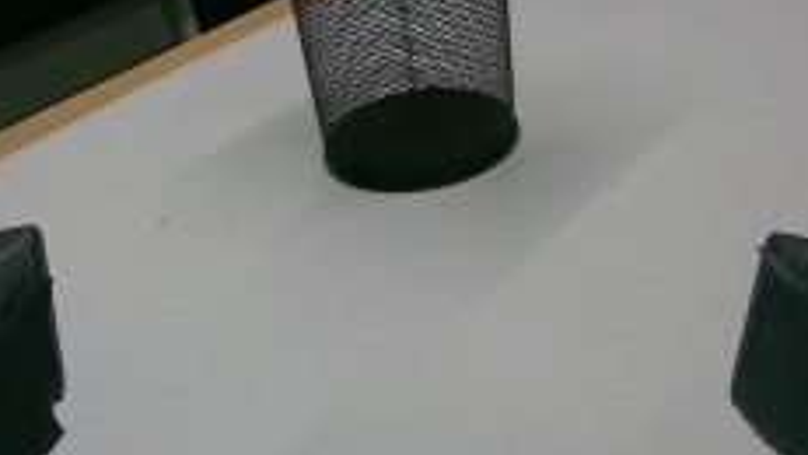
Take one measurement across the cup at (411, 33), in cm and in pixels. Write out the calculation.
True span ≈ 7.9 cm
Opposite edges: (299, 33), (508, 33)
Span in pixels = 508 - 299 = 209 px
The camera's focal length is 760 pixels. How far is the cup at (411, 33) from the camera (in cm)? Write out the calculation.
Distance from the camera = focal length * true span / span in pixels = 760 * 7.9 / 209 = 28.7 cm
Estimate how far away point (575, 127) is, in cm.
31.8
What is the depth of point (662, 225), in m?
0.25
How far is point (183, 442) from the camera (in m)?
0.21
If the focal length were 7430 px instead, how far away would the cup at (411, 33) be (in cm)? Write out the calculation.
Distance from the camera = focal length * true span / span in pixels = 7430 * 7.9 / 209 = 280.8 cm
